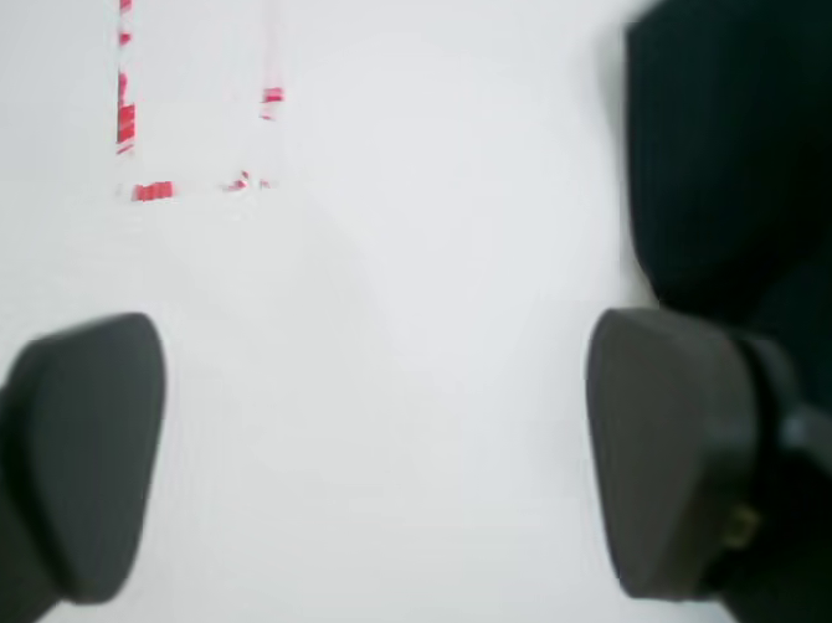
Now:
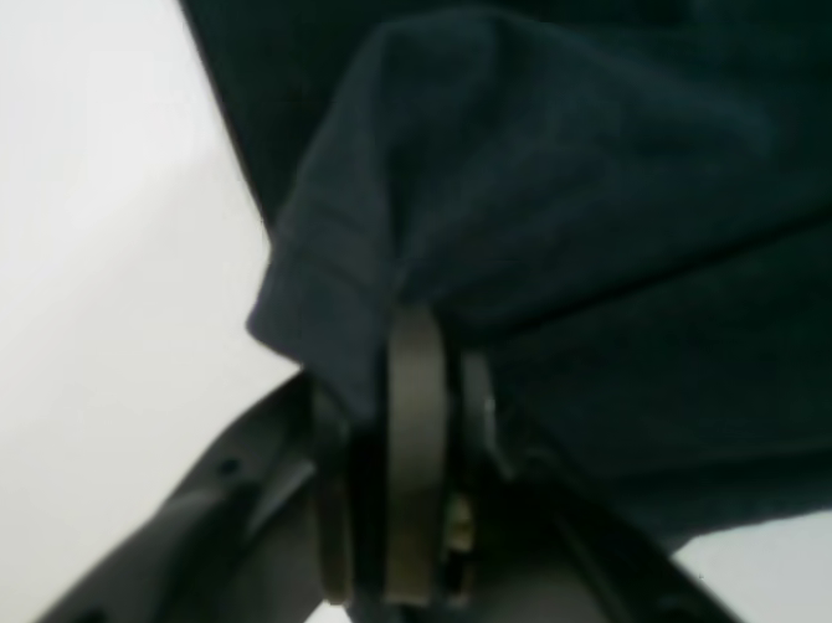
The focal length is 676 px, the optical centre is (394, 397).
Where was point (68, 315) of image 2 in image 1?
[220, 527]
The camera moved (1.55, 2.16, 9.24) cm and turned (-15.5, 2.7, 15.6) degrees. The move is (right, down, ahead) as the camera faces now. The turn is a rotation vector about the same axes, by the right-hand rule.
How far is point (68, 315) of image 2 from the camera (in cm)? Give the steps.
Match in image 1: (220, 527)
Lens distortion: small
Corrected for the turn = (220, 527) rotated by (15.5, -2.7, -15.6) degrees = (207, 391)
Parallax in x = 207 - 68 = 139 px
Pixels from centre = 207 - 394 = -187 px
Depth = (focal length × move right - pixels from centre × move ahead) / parallax = (676 × 1.55 - (-187) × 9.24) / 139 = (1047.8 - (-1727.88)) / 139 = 2775.68 / 139 = 20.0 cm
